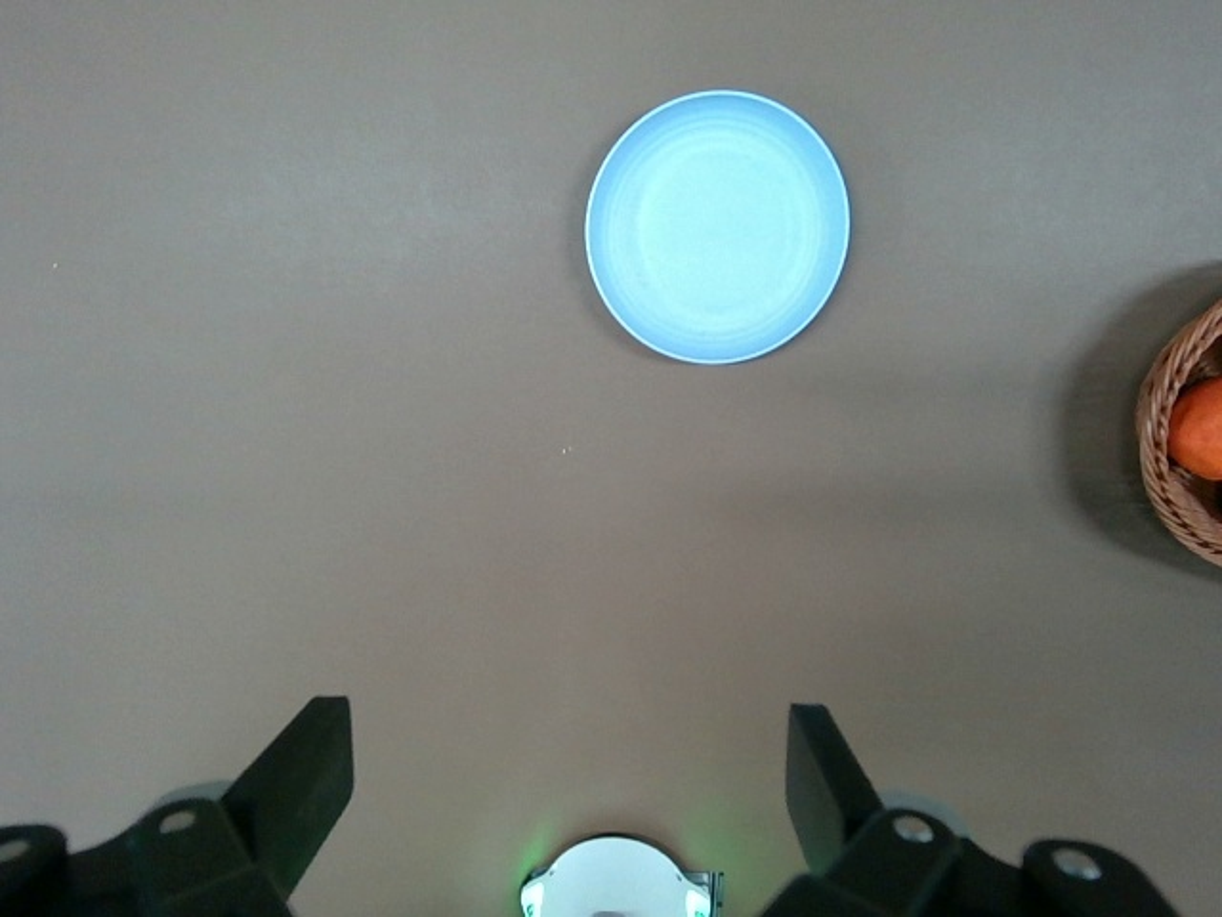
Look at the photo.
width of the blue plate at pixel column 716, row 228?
20.0 cm
